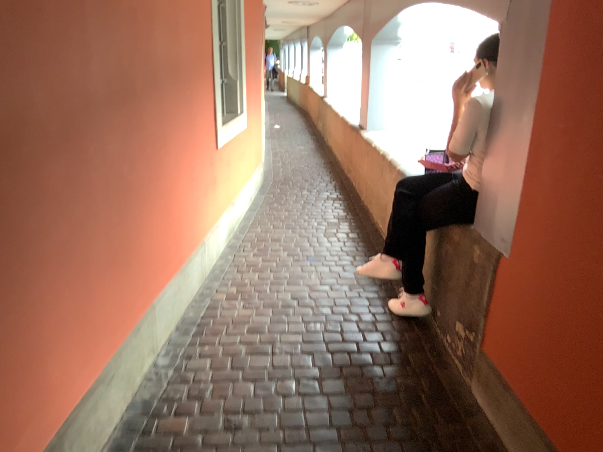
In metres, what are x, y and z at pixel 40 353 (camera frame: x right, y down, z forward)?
(-0.72, 0.35, 1.39)

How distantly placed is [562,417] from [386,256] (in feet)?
3.67

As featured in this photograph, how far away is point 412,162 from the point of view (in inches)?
165

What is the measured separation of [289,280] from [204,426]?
1.37 m

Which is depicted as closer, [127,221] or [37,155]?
[37,155]

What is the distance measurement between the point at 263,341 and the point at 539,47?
174cm

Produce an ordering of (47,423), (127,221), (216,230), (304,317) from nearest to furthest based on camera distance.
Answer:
(47,423) < (127,221) < (304,317) < (216,230)

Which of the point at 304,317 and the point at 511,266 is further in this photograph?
the point at 304,317

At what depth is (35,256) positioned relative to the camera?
4.47 ft

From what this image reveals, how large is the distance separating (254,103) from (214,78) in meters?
1.53

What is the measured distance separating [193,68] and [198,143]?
419 mm

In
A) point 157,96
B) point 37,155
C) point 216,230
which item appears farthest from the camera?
point 216,230

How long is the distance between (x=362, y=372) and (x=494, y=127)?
3.93 feet

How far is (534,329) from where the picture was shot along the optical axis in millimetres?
1669

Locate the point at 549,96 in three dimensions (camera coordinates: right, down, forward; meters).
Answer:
(0.81, -0.42, 1.60)

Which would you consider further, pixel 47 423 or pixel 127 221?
pixel 127 221

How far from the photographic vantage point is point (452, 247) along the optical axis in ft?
7.79

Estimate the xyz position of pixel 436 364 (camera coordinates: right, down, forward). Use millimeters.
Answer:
(648, 645, 2320)

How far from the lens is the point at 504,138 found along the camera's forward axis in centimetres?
190

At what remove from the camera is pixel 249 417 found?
1.98m

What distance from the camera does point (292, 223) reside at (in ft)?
13.9

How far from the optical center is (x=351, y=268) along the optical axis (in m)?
3.36

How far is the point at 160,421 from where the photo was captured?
76.8 inches
